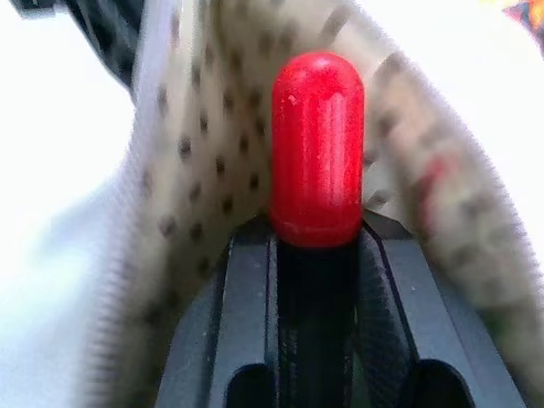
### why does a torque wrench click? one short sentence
It clicks to signal that the set torque has been reached.

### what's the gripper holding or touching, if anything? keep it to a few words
A red-tipped, pen-like object

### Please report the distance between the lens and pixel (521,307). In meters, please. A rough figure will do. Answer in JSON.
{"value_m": 0.07}

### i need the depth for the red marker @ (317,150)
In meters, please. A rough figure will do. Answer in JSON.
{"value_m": 0.07}

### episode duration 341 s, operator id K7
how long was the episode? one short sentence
The episode lasted 341 s.

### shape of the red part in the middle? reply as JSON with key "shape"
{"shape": "cylinder with a rounded top"}

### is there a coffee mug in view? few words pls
No, no mug

